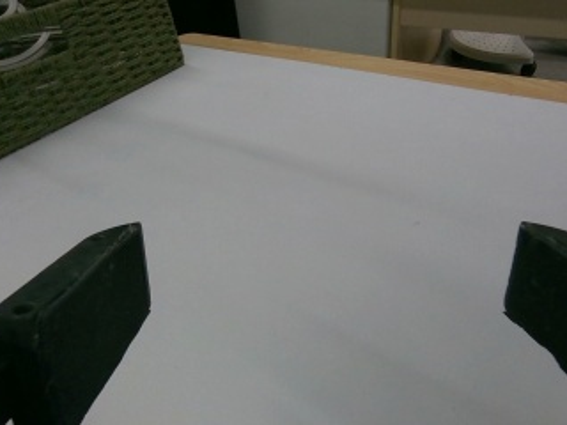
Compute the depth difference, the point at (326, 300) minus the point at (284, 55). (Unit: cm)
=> -33.7 cm.
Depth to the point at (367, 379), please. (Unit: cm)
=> 19.7 cm.
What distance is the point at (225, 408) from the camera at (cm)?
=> 19.5 cm.
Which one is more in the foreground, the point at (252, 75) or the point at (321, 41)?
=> The point at (252, 75).
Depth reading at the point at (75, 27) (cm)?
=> 43.9 cm.
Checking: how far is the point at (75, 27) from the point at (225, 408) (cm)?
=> 44.5 cm.
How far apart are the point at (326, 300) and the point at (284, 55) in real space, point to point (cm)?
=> 44.4 cm.
